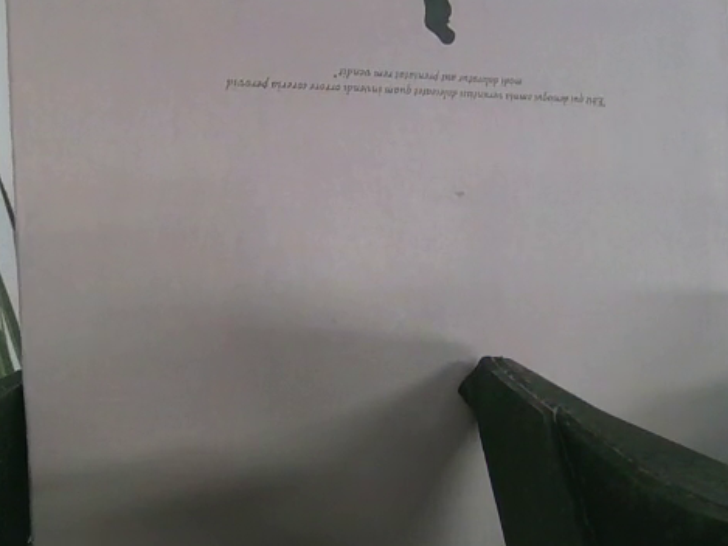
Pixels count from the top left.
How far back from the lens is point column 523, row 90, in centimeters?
Approximately 16.1 centimeters
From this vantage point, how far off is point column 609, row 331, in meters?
Approximately 0.167 meters
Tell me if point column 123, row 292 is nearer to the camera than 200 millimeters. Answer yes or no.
Yes
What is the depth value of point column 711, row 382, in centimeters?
Approximately 18.0 centimeters
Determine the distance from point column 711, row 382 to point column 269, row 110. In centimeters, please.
Approximately 13.2 centimeters
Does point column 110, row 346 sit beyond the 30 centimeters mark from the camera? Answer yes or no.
No
